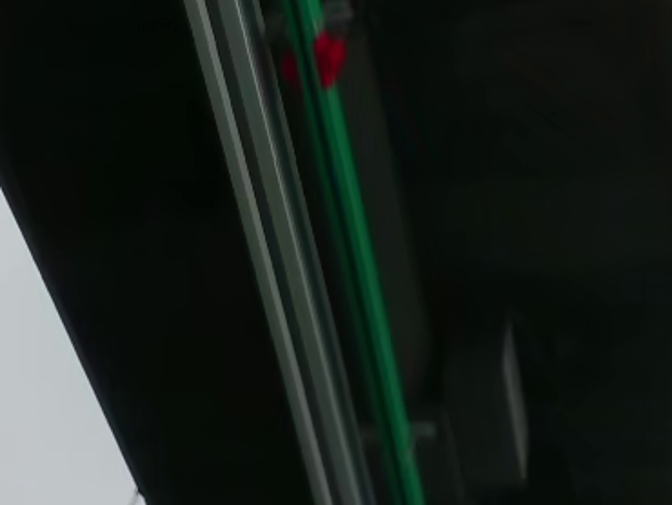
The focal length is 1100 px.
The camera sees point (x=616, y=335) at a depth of 252.1 cm.
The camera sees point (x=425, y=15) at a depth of 227.6 cm.
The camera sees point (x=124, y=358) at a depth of 248.9 cm.
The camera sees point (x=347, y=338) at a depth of 229.8 cm.
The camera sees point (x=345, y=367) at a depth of 233.6 cm.
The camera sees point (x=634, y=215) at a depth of 239.1 cm.
